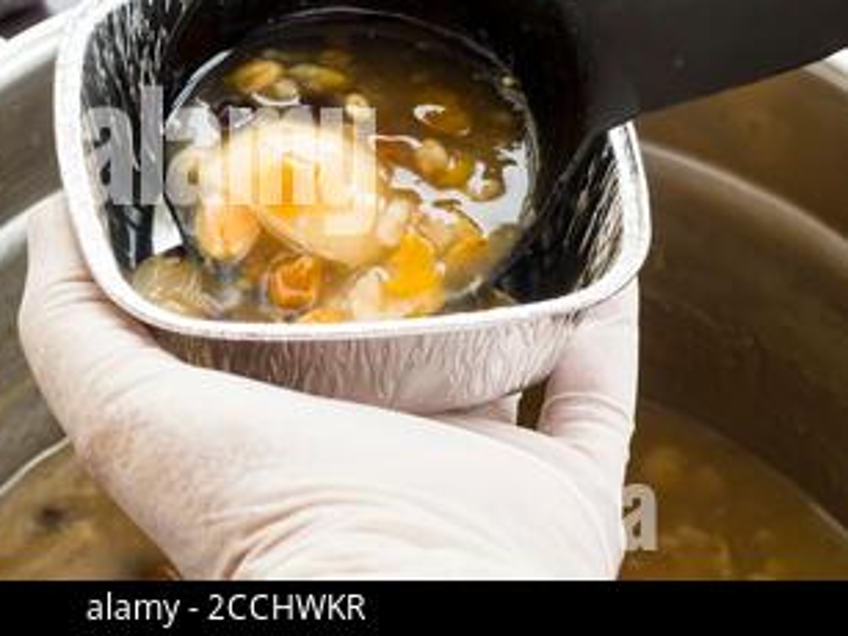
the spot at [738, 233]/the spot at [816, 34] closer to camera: the spot at [816, 34]
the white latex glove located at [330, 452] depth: 630 mm
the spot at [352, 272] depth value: 659 mm
